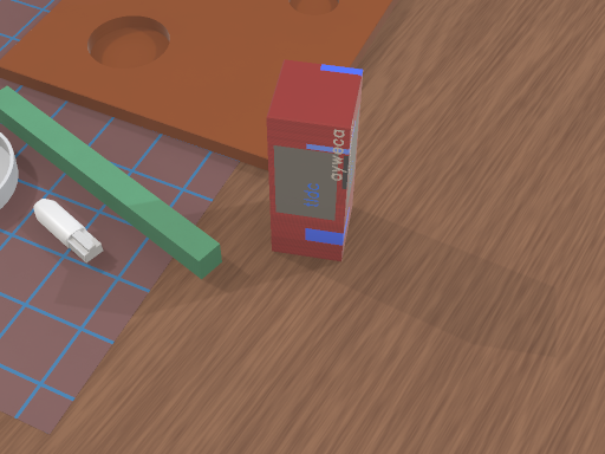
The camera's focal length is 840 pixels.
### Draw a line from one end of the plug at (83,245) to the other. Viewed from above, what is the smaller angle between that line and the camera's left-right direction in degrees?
44°

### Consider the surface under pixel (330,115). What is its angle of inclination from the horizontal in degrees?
0°

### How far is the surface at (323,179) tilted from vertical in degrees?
0°

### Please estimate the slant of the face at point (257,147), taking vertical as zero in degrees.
89°

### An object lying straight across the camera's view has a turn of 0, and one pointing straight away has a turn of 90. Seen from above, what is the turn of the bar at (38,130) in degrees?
41°

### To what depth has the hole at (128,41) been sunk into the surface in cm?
1.0 cm

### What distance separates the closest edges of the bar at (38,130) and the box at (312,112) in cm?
2.8 cm

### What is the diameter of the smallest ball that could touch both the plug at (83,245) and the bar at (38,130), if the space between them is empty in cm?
2.1 cm

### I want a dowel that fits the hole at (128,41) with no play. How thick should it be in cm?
5.4 cm

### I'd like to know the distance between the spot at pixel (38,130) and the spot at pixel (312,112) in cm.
19.8 cm

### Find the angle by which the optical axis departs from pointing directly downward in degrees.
39°

